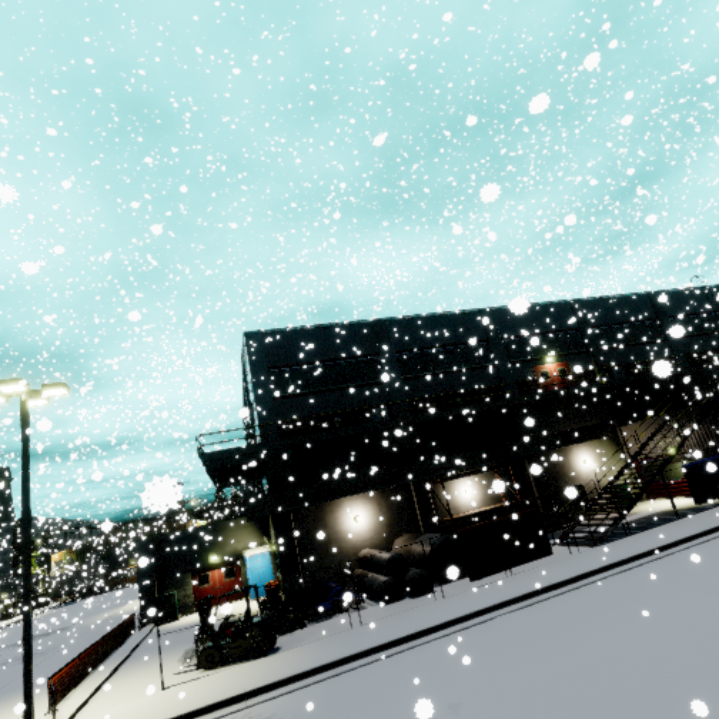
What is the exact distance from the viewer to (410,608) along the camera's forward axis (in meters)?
17.0

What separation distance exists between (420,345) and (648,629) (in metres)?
21.2

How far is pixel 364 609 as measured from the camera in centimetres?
1859

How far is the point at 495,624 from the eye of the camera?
1324 centimetres

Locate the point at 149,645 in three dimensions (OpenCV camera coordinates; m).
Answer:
(-10.03, 13.76, 22.24)

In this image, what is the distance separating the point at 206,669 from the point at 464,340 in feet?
75.4

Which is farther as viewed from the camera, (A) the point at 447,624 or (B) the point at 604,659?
(A) the point at 447,624

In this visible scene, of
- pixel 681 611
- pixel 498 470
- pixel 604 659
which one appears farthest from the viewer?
pixel 498 470

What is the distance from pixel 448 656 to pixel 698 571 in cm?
830

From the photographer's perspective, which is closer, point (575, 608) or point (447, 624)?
point (575, 608)

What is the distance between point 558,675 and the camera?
9161 millimetres

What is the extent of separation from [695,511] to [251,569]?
25.0 meters

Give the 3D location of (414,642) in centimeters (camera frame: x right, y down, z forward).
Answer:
(164, 831, 1319)

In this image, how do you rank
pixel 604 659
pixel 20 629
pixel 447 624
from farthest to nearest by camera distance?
pixel 20 629, pixel 447 624, pixel 604 659

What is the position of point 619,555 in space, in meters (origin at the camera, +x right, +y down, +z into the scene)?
(9.72, 7.32, 16.42)

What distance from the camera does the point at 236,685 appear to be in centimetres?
1278

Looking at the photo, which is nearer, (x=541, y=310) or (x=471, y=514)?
(x=471, y=514)

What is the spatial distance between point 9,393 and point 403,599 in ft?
53.4

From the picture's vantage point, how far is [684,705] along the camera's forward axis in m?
7.09

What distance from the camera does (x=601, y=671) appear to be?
8.87 m

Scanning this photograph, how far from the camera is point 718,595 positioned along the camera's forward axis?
36.5 feet

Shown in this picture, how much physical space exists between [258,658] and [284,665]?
2.38 meters

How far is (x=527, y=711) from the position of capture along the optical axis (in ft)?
26.7
